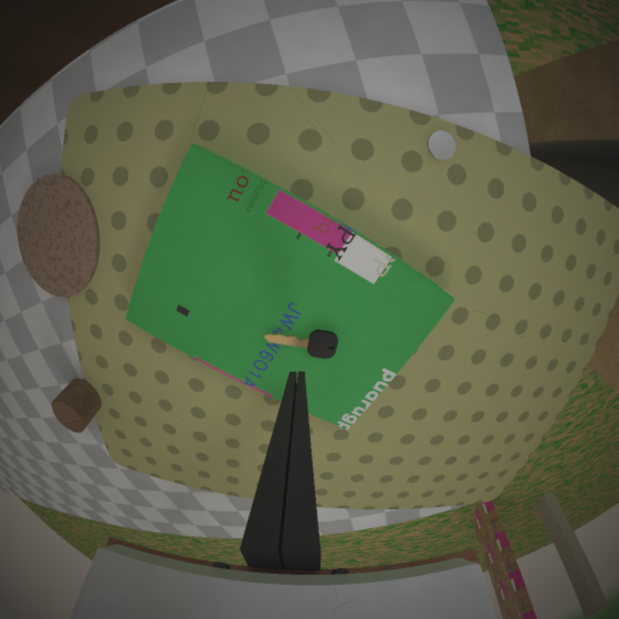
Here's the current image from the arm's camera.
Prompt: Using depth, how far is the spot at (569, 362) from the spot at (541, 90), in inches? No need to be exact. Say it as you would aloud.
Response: Twenty inches.

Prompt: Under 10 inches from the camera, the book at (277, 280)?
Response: Yes.

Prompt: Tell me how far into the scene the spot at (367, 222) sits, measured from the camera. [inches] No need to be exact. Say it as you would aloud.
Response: Seven inches.

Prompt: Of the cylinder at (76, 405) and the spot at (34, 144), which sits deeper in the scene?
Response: The cylinder at (76, 405).

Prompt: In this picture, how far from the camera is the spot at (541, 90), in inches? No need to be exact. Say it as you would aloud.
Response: Fourteen inches.

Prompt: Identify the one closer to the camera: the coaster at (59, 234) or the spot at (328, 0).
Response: The spot at (328, 0).

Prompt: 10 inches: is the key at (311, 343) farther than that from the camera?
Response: No.

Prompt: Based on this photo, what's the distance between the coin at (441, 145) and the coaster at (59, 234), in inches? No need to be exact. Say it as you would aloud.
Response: Eleven inches.

